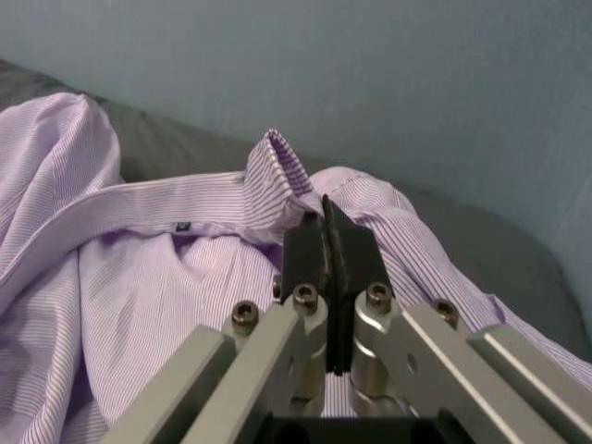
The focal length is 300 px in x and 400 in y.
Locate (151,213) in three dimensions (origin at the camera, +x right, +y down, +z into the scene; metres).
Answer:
(-0.132, -0.008, 0.279)

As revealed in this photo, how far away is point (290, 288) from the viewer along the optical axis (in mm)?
103

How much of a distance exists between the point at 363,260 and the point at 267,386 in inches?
2.24

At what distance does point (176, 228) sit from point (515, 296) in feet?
1.263

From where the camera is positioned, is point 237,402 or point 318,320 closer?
point 237,402

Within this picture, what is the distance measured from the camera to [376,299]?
0.092 meters

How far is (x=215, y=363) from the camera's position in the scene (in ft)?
0.243

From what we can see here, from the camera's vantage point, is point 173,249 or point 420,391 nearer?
point 420,391

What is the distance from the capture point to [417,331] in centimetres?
7.4

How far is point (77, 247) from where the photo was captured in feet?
0.873

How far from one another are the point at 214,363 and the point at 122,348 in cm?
18.6

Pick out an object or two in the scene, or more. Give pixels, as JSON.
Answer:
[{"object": "raised collar band", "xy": [273, 153]}]

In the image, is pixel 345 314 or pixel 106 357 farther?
pixel 106 357

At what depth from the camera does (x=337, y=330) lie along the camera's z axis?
0.339ft

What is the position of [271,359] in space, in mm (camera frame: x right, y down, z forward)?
(-5, 24, 70)

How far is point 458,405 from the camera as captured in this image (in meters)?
0.063

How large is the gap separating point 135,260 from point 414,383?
0.838 ft

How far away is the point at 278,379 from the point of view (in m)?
0.072
